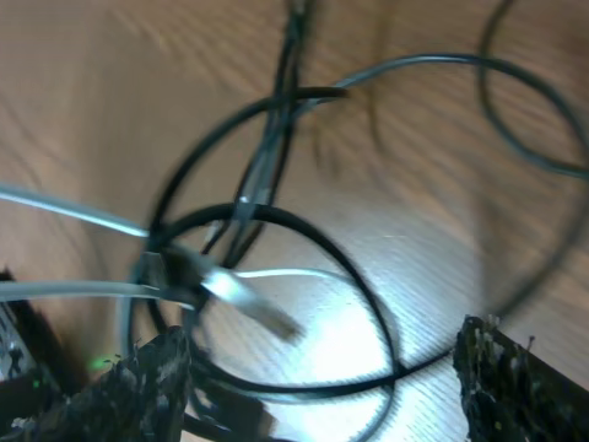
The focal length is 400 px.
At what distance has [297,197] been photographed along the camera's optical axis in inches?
12.46

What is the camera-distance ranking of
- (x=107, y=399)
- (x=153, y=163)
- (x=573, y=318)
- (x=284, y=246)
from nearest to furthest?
(x=107, y=399)
(x=573, y=318)
(x=284, y=246)
(x=153, y=163)

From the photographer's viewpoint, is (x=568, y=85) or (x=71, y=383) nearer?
(x=568, y=85)

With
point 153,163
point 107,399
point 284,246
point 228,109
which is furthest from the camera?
point 153,163

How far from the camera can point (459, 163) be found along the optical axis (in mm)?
250

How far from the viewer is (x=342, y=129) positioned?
0.969ft

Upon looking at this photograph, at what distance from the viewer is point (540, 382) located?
0.064 m

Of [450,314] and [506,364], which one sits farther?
[450,314]

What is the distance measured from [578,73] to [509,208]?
0.084m

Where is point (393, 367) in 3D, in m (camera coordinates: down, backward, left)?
(0.101, -0.272, -0.068)

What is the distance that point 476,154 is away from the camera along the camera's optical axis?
0.802 ft

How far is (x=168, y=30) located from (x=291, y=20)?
150 mm

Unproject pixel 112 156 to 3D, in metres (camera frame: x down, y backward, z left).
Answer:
(-0.072, -0.451, 0.202)

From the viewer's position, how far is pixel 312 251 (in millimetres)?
309

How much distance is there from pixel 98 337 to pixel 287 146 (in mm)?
320

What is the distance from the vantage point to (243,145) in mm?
347

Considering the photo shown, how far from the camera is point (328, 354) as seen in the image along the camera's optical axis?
11.81 inches

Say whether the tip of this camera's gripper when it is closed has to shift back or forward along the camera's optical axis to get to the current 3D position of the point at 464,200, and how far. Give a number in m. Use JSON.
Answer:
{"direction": "forward", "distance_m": 0.153}

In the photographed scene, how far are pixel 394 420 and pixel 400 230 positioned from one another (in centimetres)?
13.1

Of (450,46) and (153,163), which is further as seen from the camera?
(153,163)

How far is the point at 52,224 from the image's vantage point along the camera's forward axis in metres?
0.519

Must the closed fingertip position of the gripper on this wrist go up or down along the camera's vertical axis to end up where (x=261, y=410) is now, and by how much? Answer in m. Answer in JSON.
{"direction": "down", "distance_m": 0.123}

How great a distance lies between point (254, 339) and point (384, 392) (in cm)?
11.7

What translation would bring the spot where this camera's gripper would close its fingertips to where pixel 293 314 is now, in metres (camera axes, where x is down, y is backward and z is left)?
(0.040, -0.222, 0.004)

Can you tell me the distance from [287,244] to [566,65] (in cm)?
21.9

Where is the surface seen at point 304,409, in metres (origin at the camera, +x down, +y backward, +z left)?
(0.147, -0.311, -0.008)

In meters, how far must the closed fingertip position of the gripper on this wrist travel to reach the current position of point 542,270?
0.191
